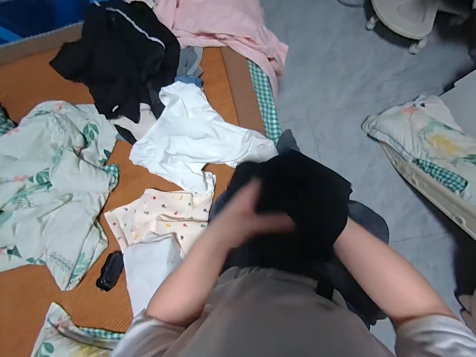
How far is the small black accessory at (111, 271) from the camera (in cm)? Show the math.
Endpoints: (120, 251), (101, 290)
Actual span ≈ 13.6 cm
Span in the image = √((120 − 101)² + (290 − 251)²) = 43 px
Focal length ≈ 200 px
Distance = focal length × actual span ÷ span in the image = 200 × 13.6 ÷ 43 = 63.3 cm
